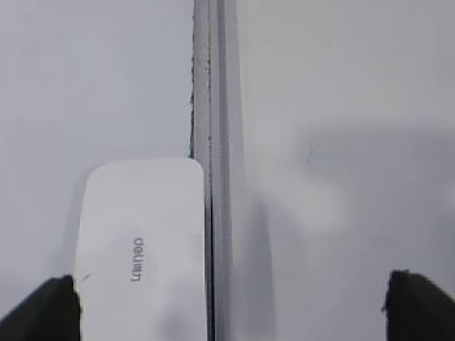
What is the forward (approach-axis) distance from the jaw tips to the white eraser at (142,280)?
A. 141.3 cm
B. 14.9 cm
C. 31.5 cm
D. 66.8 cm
B. 14.9 cm
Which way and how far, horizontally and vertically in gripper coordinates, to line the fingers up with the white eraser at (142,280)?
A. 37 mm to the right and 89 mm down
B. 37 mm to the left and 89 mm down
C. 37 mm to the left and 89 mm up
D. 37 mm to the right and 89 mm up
B. 37 mm to the left and 89 mm down
